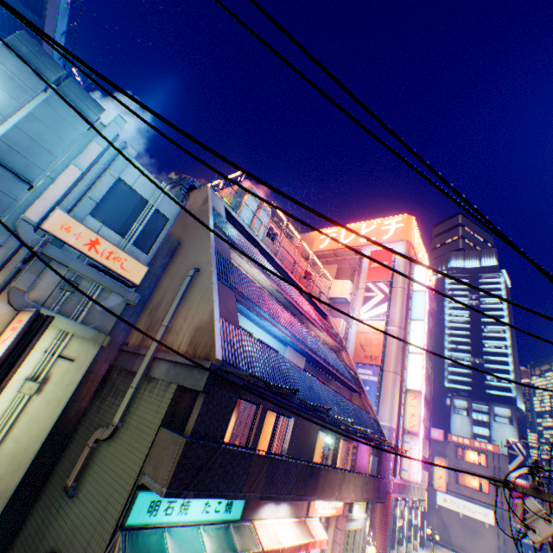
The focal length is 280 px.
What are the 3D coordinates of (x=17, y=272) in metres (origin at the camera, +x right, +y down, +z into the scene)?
(-6.16, -0.09, 6.58)

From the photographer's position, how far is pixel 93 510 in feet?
23.5

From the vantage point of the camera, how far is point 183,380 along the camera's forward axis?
791cm

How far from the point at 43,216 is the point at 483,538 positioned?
5242cm

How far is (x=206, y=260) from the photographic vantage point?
36.2 feet

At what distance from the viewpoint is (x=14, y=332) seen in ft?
19.0

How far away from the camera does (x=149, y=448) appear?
7273 mm

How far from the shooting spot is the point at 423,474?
3006cm

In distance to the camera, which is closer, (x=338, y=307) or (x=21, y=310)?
(x=21, y=310)

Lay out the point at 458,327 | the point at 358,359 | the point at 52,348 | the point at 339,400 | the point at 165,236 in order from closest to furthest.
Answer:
the point at 52,348 < the point at 165,236 < the point at 339,400 < the point at 358,359 < the point at 458,327

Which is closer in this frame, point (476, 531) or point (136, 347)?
point (136, 347)

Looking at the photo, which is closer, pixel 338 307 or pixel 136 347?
pixel 136 347

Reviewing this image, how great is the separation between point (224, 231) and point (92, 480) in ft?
34.3

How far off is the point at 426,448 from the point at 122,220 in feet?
127

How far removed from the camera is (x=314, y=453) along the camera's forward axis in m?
15.2

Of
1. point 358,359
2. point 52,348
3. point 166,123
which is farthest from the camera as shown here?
point 358,359

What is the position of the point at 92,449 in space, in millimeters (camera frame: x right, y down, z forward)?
(-5499, 5164, 8242)

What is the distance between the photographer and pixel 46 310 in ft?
22.8

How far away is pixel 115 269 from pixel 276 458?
818cm

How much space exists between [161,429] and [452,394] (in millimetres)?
77141

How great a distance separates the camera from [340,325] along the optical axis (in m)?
27.7

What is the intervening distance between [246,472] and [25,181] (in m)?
9.79

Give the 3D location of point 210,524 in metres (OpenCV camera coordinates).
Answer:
(-2.01, 7.55, 8.41)
